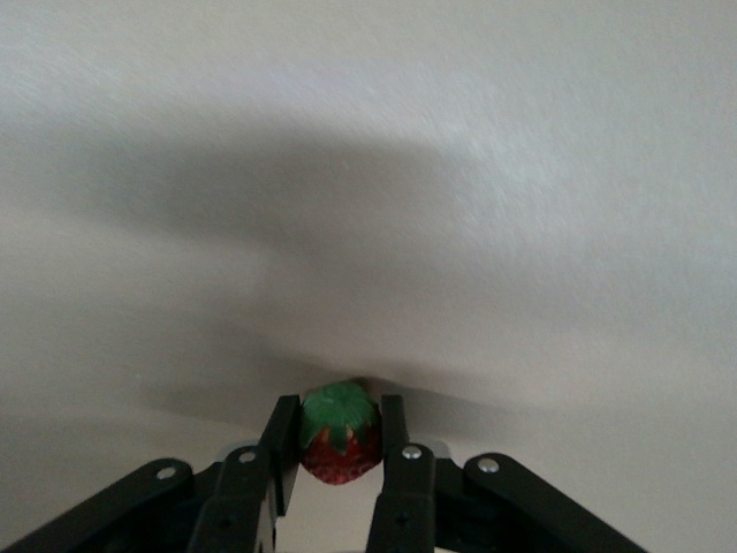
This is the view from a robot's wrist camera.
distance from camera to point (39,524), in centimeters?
17
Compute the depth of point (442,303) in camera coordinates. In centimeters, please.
15
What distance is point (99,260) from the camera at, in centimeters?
15
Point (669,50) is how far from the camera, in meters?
0.13
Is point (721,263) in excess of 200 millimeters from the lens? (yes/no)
No
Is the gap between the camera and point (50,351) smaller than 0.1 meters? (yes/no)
No
